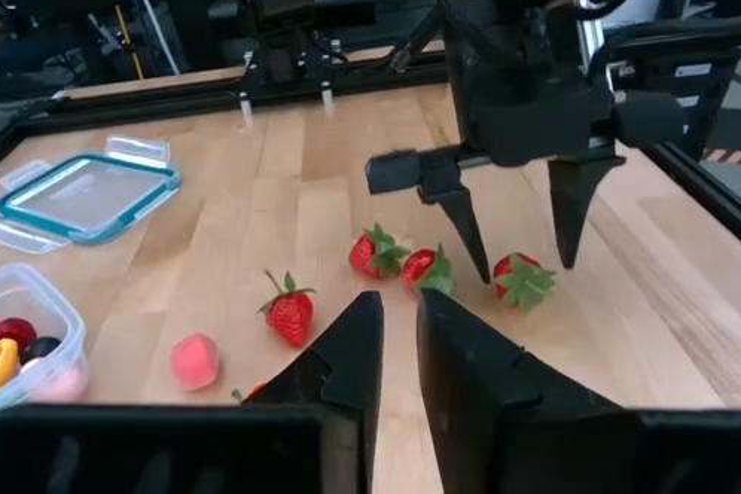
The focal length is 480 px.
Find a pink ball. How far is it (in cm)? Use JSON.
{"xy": [195, 360], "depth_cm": 28.5}
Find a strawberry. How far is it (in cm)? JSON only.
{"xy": [377, 253], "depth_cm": 33.9}
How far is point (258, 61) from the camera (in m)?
0.693
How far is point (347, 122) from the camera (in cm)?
57.2
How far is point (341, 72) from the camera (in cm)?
64.2
